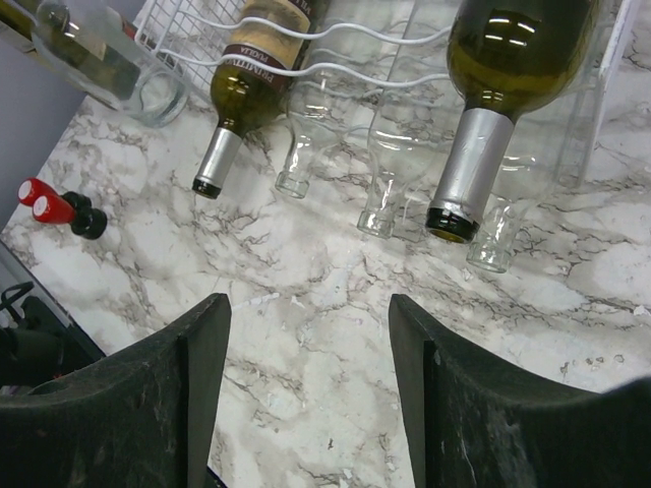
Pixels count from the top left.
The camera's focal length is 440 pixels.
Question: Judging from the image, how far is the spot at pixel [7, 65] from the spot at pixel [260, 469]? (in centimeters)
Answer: 62

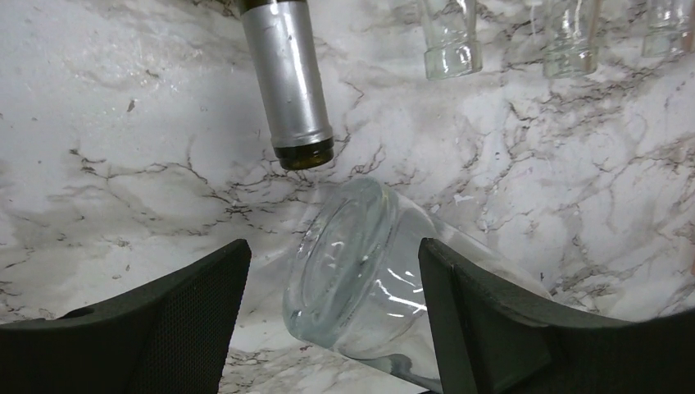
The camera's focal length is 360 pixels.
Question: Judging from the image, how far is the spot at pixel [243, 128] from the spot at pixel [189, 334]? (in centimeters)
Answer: 13

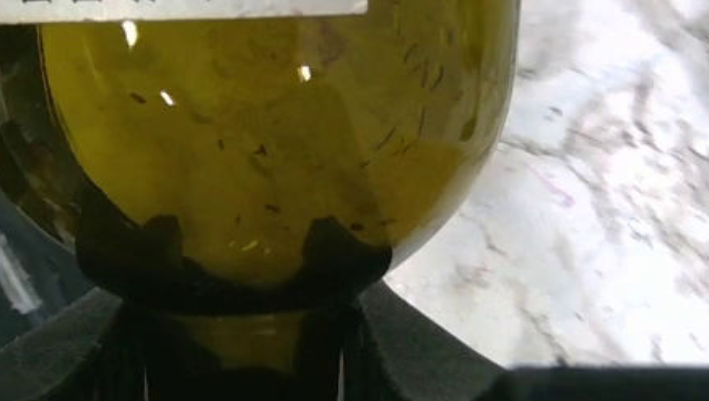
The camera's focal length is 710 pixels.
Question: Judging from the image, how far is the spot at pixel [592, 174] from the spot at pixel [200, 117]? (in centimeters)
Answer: 27

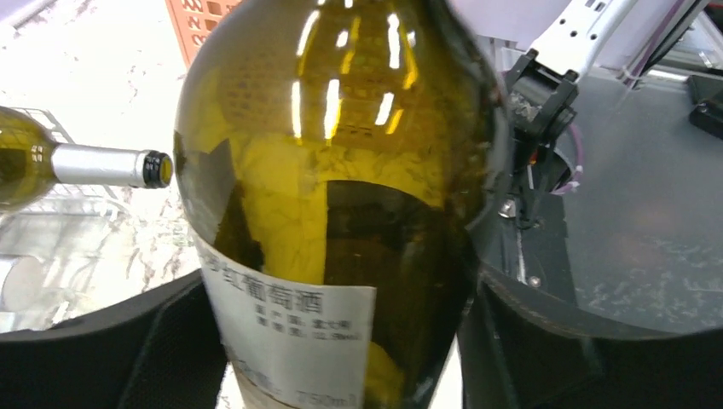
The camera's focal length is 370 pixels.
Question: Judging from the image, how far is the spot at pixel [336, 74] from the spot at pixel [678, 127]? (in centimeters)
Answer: 76

